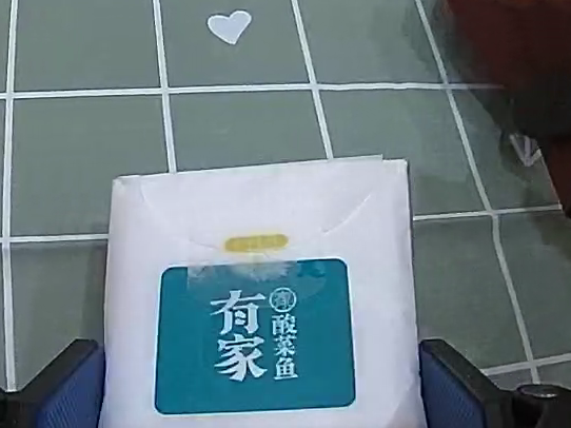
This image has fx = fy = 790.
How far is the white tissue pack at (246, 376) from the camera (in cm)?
14.7
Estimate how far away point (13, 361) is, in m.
0.189
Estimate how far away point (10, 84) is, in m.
0.231
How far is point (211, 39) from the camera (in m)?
0.254
